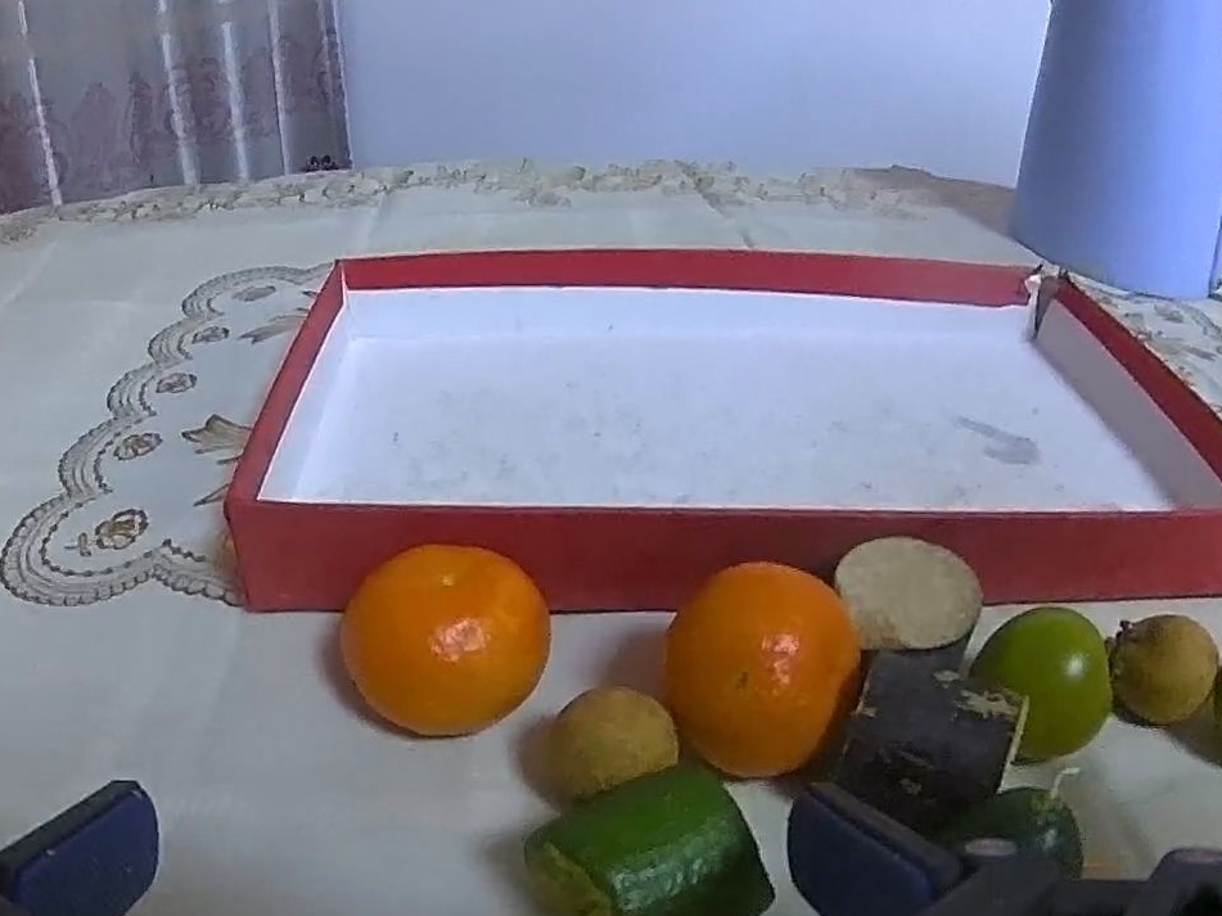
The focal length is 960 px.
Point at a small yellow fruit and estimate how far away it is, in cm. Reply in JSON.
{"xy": [612, 738], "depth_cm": 18.3}
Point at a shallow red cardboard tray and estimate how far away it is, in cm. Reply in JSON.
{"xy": [305, 558], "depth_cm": 24.0}
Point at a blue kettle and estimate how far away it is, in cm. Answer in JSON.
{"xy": [1132, 192], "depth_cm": 44.9}
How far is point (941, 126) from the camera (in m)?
1.005
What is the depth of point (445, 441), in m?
0.318
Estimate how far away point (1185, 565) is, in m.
0.223
